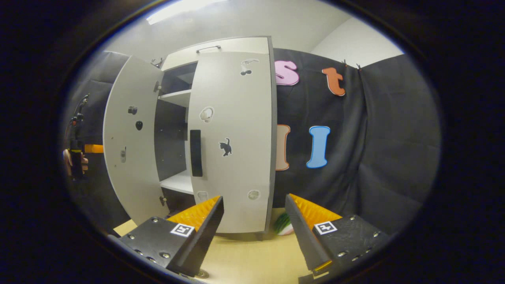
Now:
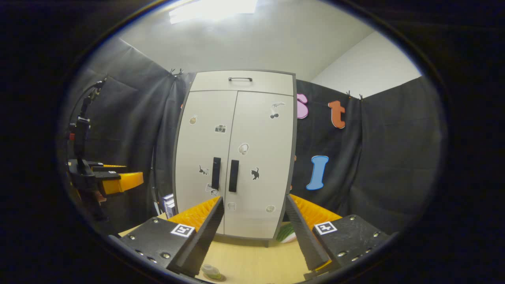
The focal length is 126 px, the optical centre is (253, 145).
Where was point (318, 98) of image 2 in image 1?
[310, 65]
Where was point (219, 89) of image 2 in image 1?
[187, 62]
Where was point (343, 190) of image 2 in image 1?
[350, 168]
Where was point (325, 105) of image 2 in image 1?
[319, 71]
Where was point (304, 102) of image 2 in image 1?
[293, 69]
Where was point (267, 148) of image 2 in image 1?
[239, 112]
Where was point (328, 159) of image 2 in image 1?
[330, 131]
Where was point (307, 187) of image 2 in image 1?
[308, 164]
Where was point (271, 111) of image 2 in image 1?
[241, 68]
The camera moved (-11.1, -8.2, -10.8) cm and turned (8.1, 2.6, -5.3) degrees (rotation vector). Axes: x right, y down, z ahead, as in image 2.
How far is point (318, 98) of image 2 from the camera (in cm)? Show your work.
Same point in image 1: (310, 65)
Lens distortion: too large to triangulate
Depth by eye ≈ 88.7 cm
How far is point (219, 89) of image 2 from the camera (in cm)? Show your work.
Same point in image 1: (187, 62)
Lens distortion: too large to triangulate
Depth by eye ≈ 53.8 cm
